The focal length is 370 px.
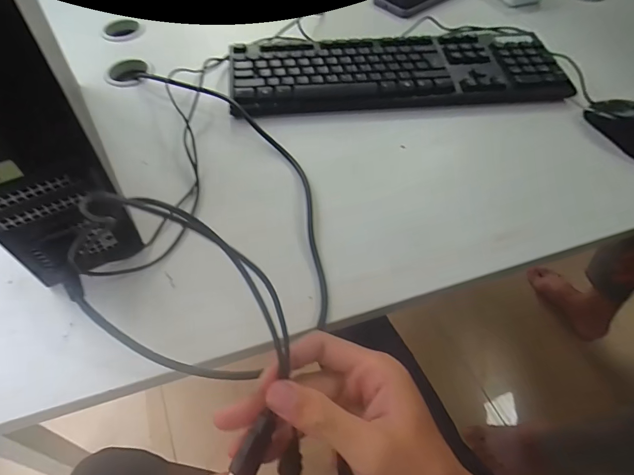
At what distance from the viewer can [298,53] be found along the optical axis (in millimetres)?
510

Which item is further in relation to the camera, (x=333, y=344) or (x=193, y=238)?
(x=193, y=238)

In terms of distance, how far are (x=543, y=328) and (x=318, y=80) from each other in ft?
3.687

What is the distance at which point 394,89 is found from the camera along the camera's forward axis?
1.587 ft

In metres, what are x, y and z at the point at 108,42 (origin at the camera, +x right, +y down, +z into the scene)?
(-0.325, -0.304, 0.549)

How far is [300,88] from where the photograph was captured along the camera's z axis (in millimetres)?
473

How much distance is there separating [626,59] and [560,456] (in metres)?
0.759

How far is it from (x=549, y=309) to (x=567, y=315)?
5.6cm

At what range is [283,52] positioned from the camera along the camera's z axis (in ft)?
1.660

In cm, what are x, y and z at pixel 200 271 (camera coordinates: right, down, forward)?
(-11.3, 3.3, 34.8)

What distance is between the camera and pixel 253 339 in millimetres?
323

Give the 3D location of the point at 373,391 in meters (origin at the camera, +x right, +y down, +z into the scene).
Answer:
(0.032, 0.090, 0.225)

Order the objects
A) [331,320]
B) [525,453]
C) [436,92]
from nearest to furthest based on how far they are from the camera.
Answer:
[331,320] → [436,92] → [525,453]

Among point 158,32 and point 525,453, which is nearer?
point 158,32

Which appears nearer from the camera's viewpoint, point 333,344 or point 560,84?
point 333,344

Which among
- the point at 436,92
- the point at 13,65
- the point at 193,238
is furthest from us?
the point at 436,92

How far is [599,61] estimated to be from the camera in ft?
2.182

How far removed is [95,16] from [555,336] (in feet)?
4.641

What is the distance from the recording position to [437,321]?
1.237 meters

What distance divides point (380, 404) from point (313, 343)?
0.166ft

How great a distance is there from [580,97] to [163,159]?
21.13 inches

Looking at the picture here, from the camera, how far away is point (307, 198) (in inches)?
15.60

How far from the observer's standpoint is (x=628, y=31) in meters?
0.667
